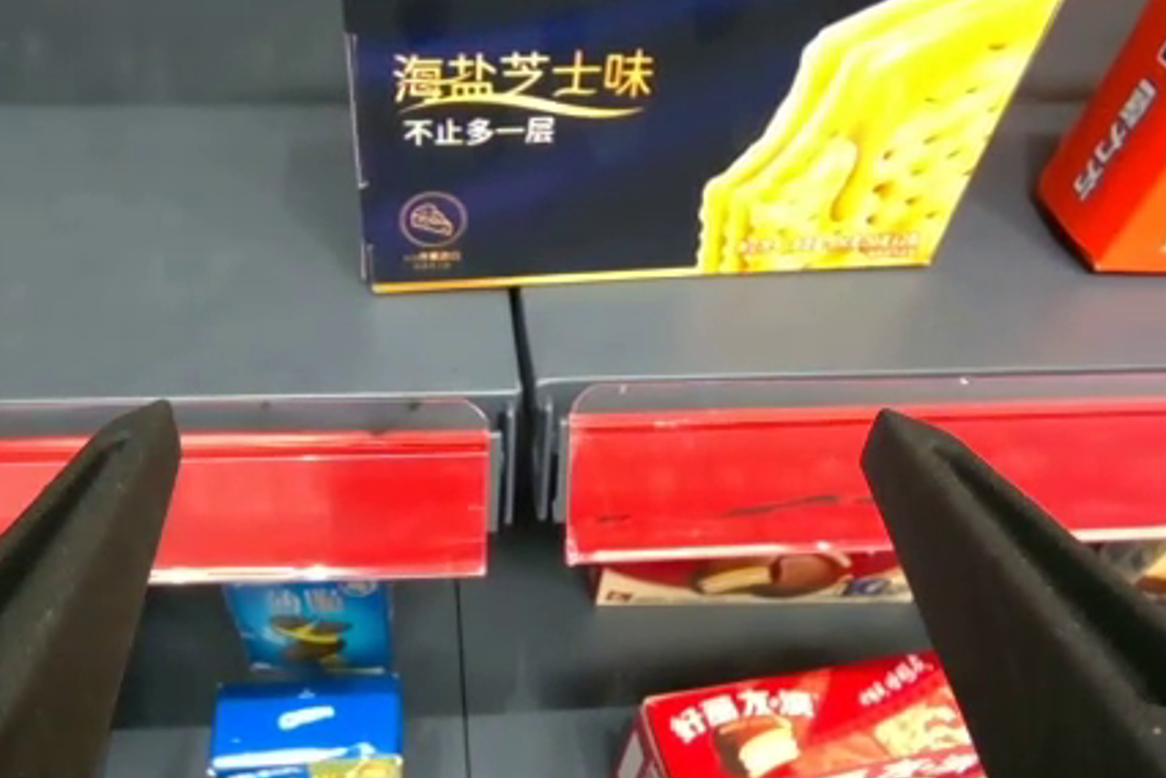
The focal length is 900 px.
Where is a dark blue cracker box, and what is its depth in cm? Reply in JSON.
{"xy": [307, 735], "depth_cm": 45.1}
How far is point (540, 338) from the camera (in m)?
0.228
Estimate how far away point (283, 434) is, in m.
0.215
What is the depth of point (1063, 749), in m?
0.084
